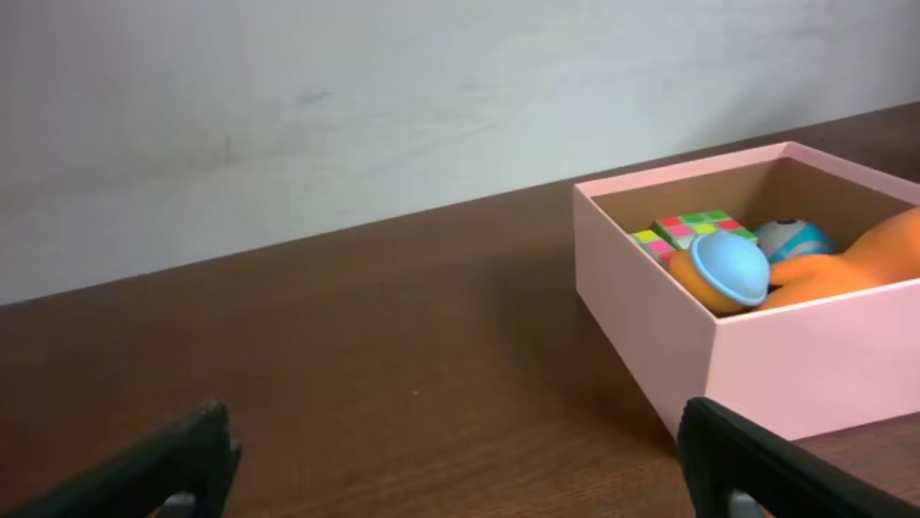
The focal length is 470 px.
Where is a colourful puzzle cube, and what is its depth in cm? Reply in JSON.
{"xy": [679, 229], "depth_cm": 37.6}
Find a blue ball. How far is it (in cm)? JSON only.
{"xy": [791, 238], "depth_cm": 34.0}
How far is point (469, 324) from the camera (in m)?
0.408
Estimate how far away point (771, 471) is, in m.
0.068
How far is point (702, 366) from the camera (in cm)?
23.6
